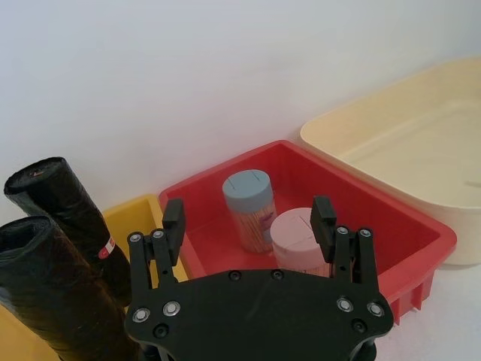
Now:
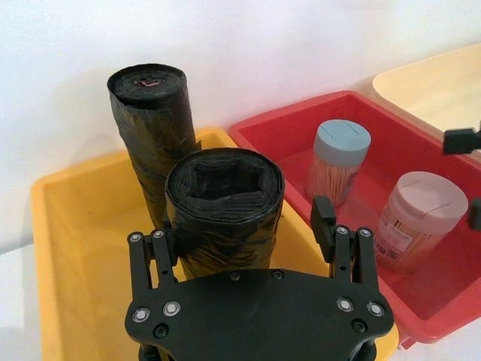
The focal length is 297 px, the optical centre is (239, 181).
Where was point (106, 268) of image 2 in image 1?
hidden
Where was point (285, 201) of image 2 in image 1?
hidden
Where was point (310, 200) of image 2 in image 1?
[244, 248]
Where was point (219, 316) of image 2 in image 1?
on the gripper
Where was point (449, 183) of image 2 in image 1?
hidden
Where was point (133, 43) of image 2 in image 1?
[52, 144]
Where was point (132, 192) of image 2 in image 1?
hidden
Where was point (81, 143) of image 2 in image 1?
hidden
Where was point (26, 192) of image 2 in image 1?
out of view
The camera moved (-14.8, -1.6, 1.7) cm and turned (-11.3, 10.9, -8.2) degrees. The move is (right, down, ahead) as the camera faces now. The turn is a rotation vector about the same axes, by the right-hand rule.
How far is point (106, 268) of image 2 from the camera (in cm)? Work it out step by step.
Same point in image 1: hidden, so can't triangulate
Depth by eye ≈ 27.0 cm
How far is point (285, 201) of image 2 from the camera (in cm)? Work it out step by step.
Same point in image 1: hidden, so can't triangulate
Depth by eye ≈ 24.0 cm
